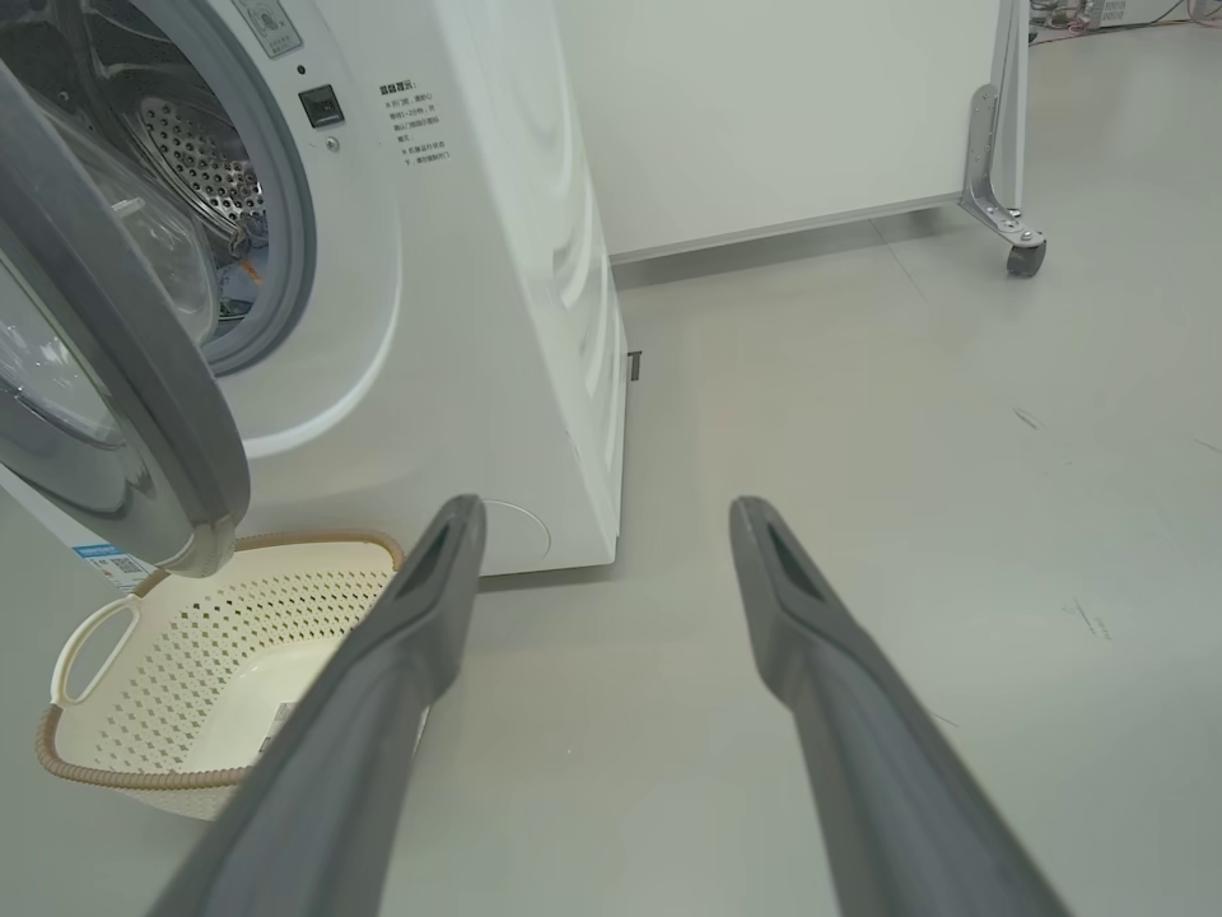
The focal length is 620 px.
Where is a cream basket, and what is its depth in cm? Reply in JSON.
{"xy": [161, 734], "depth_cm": 57.9}
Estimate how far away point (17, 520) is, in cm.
101.7
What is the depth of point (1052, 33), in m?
1.834
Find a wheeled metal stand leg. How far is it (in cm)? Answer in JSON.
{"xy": [982, 205], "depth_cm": 95.6}
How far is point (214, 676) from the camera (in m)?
0.641
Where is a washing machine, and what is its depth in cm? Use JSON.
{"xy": [133, 313], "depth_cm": 24.3}
